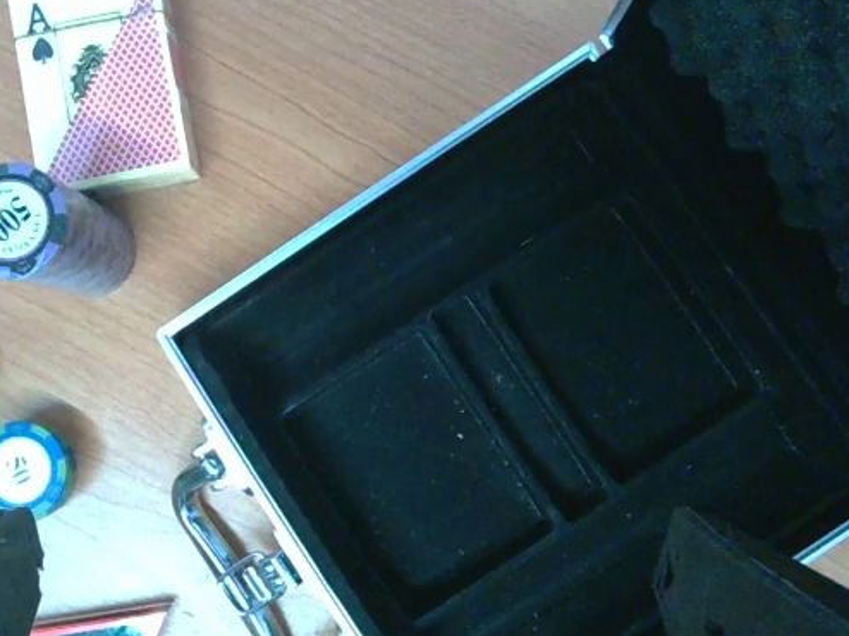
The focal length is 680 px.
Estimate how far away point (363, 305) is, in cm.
28.3
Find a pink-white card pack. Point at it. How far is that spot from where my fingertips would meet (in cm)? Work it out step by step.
Where the fingertips would meet: at (348, 547), depth ≈ 9.5 cm
Pink-white card pack: at (100, 78), depth ≈ 27.9 cm
Forward = object depth - fingertip depth = 27.9 - 9.5 = 18.4 cm
Right of the fingertips ≈ -10.1 cm
Down from the fingertips ≈ -13.0 cm
Straight-line distance = sqrt(forward^2 + right^2 + down^2) = sqrt(18.4^2 + (-10.1)^2 + (-13.0)^2) = 24.7 cm
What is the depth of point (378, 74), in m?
0.296
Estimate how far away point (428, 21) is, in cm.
29.7
